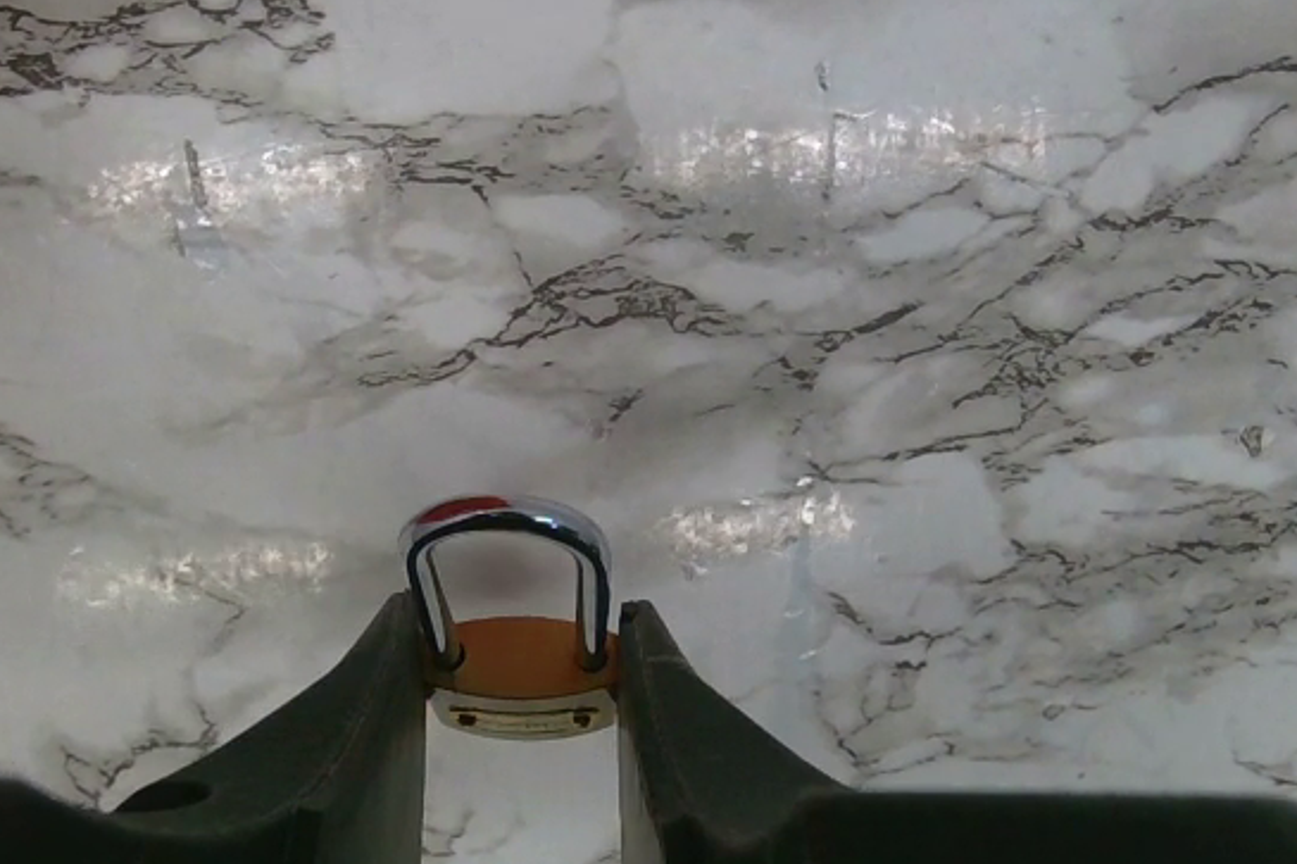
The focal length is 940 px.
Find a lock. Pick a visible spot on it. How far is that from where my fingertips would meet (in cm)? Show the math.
Where the fingertips would meet: pixel (530, 624), depth ≈ 14.9 cm
Lock: pixel (555, 686), depth ≈ 10.6 cm
Forward = object depth − fingertip depth = 10.6 − 14.9 = -4.3 cm
Right of the fingertips ≈ 0.5 cm
Down from the fingertips ≈ 0.2 cm
Straight-line distance = √(forward² + right² + down²) = √((-4.3)² + 0.5² + 0.2²) = 4.3 cm
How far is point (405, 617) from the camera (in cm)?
14.0
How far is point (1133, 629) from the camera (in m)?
0.202
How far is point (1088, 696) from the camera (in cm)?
20.6
